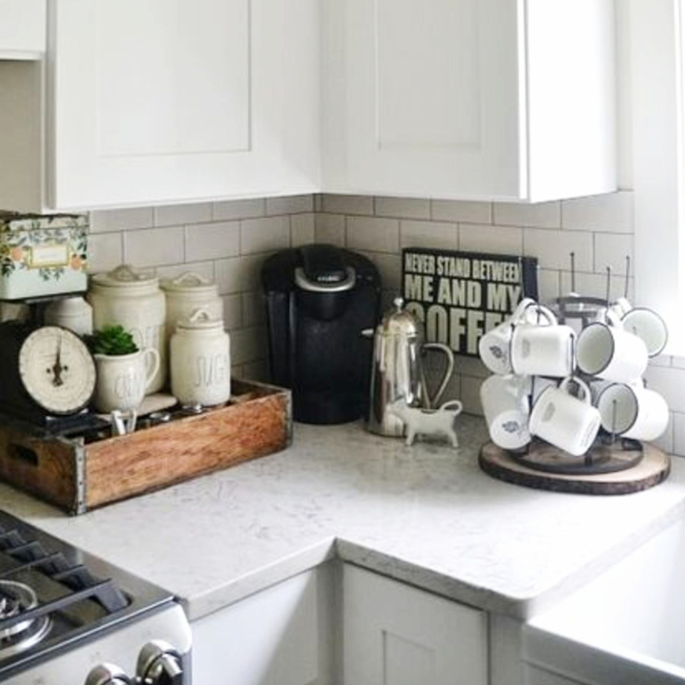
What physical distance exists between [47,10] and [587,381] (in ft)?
3.45

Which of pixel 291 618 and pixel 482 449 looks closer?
pixel 291 618

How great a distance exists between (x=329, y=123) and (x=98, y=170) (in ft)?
1.69

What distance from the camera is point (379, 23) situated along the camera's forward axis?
192cm

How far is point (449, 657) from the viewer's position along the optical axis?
1.53 metres

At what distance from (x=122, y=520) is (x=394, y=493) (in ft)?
1.48

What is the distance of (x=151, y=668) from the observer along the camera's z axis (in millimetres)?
1338

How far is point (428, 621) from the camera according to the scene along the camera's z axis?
60.8 inches

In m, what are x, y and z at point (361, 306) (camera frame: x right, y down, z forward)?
(0.04, -0.08, 2.25)

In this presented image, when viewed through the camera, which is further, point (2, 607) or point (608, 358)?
point (608, 358)

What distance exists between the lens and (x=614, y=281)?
80.0 inches

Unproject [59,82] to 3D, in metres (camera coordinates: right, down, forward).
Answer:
(-0.42, -0.39, 1.62)

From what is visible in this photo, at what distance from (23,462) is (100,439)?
0.46 ft

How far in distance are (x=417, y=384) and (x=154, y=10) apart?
0.86 metres

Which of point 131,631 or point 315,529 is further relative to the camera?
point 315,529

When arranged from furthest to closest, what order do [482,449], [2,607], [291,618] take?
1. [482,449]
2. [291,618]
3. [2,607]

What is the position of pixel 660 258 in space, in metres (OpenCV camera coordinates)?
(0.58, -0.15, 1.97)

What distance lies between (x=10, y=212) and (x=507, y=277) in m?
0.94

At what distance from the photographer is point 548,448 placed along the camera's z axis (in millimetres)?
1931

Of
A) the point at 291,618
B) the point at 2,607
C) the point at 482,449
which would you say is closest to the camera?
the point at 2,607

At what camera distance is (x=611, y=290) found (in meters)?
2.04

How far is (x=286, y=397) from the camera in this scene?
2048mm

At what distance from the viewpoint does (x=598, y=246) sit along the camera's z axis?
204 centimetres
